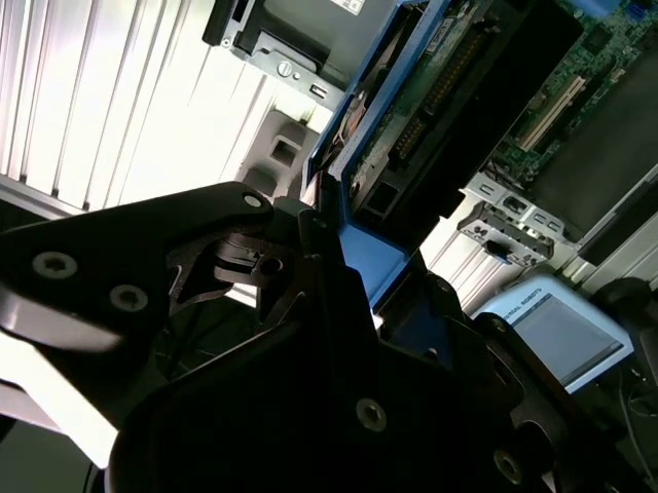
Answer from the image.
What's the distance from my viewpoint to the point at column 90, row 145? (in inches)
19.0 inches.
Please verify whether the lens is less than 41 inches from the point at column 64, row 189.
Yep.
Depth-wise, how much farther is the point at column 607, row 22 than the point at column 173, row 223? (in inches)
11.8 inches.
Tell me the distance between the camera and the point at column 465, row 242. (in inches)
21.2 inches.
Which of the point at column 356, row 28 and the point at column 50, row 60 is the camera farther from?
The point at column 50, row 60.
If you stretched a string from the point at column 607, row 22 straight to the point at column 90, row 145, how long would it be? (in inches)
22.4 inches.
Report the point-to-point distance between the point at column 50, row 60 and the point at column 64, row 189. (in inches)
6.1 inches.
